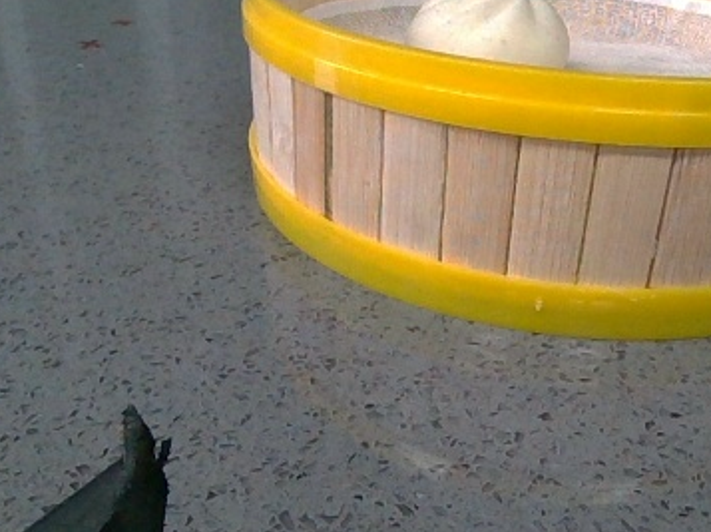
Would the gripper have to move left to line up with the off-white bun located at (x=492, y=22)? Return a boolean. False
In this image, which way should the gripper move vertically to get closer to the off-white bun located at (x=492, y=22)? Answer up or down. Up.
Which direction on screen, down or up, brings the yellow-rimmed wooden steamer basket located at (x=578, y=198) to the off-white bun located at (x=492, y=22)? Up.
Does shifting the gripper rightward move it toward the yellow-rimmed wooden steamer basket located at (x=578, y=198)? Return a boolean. True
